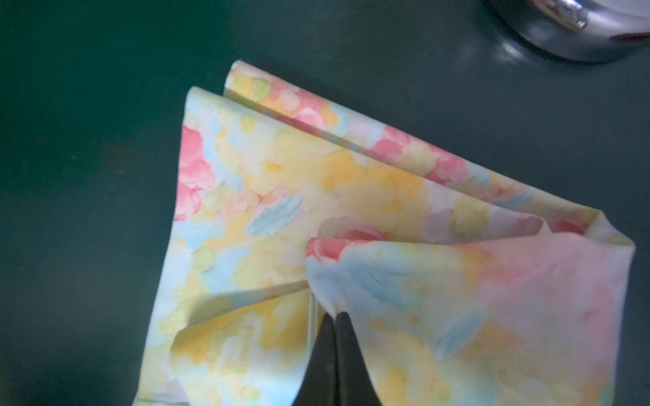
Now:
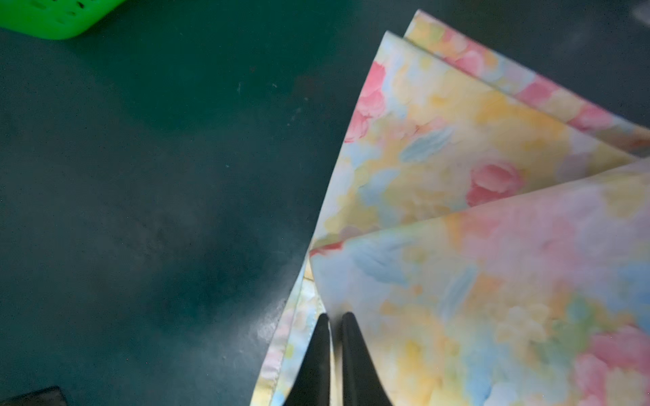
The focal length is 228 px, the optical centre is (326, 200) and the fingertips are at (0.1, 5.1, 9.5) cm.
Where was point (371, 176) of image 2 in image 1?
[215, 256]
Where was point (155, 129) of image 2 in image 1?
out of view
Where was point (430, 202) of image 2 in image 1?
[293, 278]
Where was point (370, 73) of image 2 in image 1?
[183, 140]
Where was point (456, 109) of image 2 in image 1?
[297, 175]
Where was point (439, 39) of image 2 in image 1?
[266, 96]
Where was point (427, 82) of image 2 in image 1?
[255, 146]
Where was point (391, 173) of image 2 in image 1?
[240, 251]
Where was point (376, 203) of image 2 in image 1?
[227, 288]
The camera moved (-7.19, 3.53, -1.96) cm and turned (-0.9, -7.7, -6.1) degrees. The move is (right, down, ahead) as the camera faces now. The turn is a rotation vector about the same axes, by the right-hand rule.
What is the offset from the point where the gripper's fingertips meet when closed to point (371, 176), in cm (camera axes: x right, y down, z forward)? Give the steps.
In image 1: (215, 256)
Lens distortion: small
Without the rotation = (215, 256) rotated by (0.9, 7.7, 6.1) degrees = (246, 239)
Disparity in x = 246 - 371 = -125 px
Pixels from centre = 246 - 326 = -80 px
Depth = (focal length · move right - pixels from centre · move ahead) / disparity = (228 · (-7.19) - (-80) · (-1.96)) / (-125) = (-1639.32 - 156.8) / (-125) = -1796.12 / (-125) = 14.4 cm
Right of the camera = (x - centre x) · depth / focal length = (371 - 326) · 14.4 / 228 = 2.8 cm
Down from the camera = (y - centre y) · depth / focal length = (176 - 200) · 14.4 / 228 = -1.5 cm
Offset = (right, down, depth) - fingertips = (2.8, -1.5, 14.4) - (0.1, 5.1, 9.5) = (2.7, -6.6, 4.9) cm
Between the fingers? no
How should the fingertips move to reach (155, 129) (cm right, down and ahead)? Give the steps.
In image 1: out of view, so can't triangulate
Estimated depth ≈ 15.4 cm
Right of the camera ≈ -11.6 cm
Down from the camera ≈ -4.5 cm
Offset = (right, down, depth) - fingertips = (-11.6, -4.5, 15.4) - (0.1, 5.1, 9.5) = (-11.7, -9.6, 5.9) cm
Between the fingers? no
